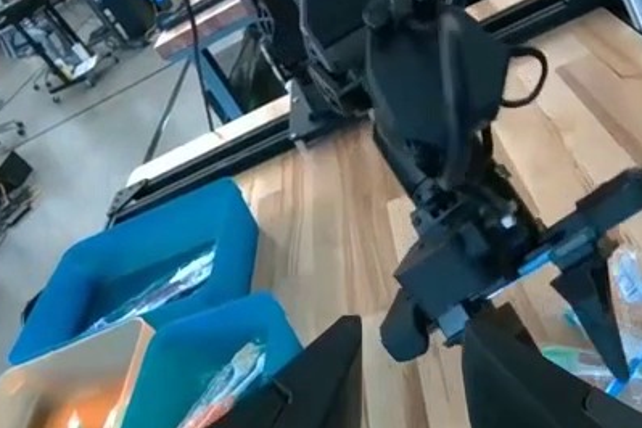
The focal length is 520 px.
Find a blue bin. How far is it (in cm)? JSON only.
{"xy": [198, 341], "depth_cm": 46.0}
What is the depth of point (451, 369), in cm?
38.1
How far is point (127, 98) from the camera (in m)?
4.733
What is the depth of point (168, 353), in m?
0.456
